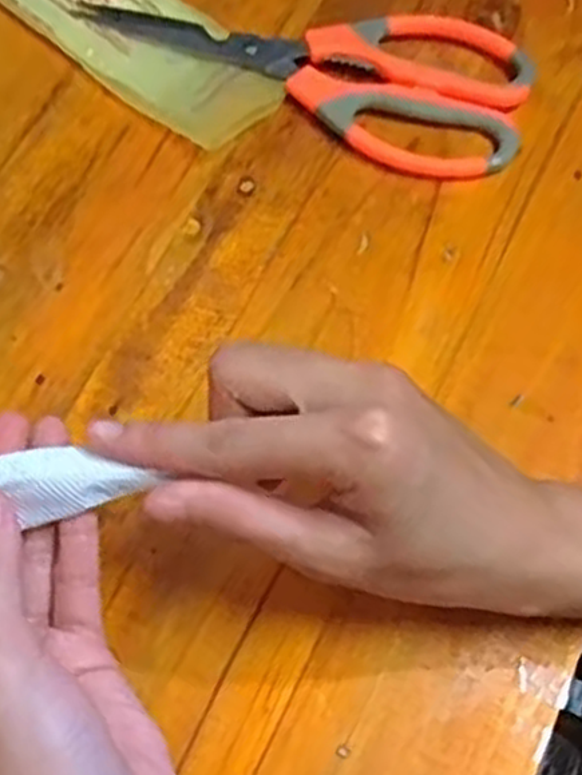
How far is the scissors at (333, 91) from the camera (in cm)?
42.2
